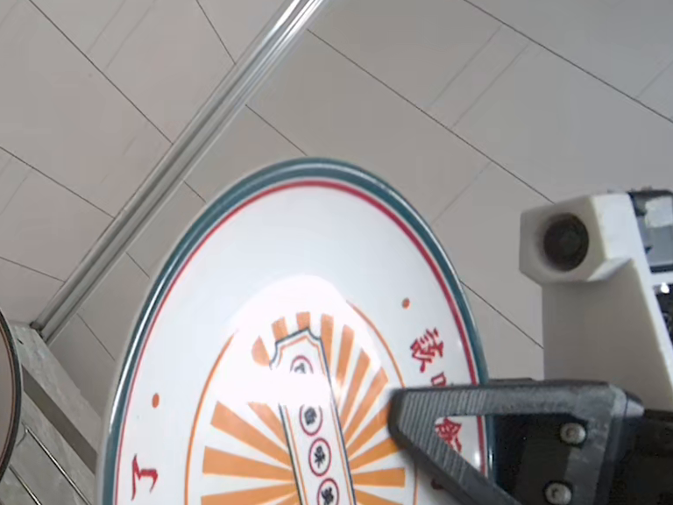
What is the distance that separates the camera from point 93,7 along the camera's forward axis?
1.967ft

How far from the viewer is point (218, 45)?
31.71 inches

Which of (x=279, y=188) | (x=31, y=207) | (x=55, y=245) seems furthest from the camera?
(x=55, y=245)

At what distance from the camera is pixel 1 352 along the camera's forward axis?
0.29 meters

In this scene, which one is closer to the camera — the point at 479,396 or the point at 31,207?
the point at 479,396

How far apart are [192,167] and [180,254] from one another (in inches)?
29.68

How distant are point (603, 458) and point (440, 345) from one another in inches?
2.44

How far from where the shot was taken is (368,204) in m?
0.21

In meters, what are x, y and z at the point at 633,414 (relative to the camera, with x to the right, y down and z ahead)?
(0.097, 0.056, 0.257)

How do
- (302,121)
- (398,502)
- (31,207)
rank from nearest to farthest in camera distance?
(398,502), (31,207), (302,121)

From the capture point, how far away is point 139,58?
0.70m

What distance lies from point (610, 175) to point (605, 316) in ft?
1.78

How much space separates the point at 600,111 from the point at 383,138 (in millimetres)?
215

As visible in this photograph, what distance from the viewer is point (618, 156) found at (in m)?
0.80

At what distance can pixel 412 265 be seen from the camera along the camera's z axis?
23.4 centimetres

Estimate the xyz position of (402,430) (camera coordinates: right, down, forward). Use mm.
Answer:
(21, 59, 225)

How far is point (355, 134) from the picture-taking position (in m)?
0.85

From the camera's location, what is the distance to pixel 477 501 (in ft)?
0.77

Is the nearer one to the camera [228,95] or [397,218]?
[397,218]

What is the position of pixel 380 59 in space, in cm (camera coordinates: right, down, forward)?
(4.1, -22.8, 86.1)

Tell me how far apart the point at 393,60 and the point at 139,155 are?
34.4cm

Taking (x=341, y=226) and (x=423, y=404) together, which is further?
(x=423, y=404)

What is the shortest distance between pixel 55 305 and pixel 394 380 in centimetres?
75.7
